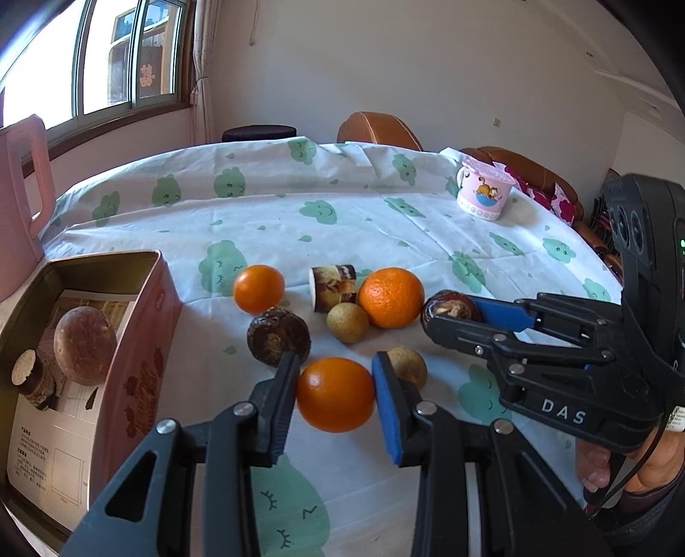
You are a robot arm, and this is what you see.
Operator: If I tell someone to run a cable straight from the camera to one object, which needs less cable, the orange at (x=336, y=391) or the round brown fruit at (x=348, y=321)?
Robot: The orange
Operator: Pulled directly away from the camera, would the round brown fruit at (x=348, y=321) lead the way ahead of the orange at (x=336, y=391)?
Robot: Yes
